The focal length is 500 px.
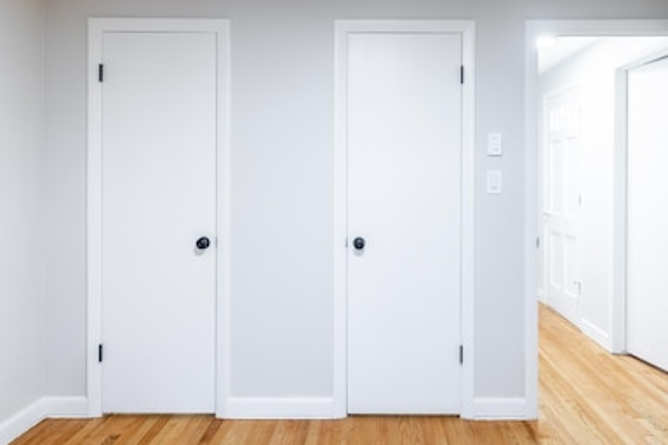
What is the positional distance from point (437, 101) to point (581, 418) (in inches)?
72.4

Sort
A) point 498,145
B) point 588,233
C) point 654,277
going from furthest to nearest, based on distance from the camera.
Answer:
point 588,233, point 654,277, point 498,145

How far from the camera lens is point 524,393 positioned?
2656 mm

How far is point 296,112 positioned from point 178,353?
1426mm

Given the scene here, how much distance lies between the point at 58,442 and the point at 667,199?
3.73 meters

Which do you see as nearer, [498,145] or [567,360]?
[498,145]

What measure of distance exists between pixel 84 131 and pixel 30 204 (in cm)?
46

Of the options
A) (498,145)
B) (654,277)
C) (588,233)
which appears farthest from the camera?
(588,233)

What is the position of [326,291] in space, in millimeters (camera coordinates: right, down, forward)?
(-36, 359, 2714)

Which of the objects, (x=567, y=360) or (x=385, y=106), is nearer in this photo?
(x=385, y=106)

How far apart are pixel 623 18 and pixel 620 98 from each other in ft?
3.85

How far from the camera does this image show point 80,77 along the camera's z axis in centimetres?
272

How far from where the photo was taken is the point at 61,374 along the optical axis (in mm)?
2830

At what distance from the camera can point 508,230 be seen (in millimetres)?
2618

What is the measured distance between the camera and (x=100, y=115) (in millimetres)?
2701

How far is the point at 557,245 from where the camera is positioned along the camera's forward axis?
15.5ft

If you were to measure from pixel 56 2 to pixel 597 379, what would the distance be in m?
3.84

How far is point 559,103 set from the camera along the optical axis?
4.57 m

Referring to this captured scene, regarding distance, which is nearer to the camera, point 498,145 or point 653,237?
point 498,145

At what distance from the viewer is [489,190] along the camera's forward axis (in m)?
2.61

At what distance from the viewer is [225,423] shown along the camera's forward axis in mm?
2707

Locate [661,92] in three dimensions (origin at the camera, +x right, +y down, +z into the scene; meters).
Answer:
(2.18, -0.86, 3.17)

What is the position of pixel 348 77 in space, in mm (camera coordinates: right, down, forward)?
(82, -777, 2630)
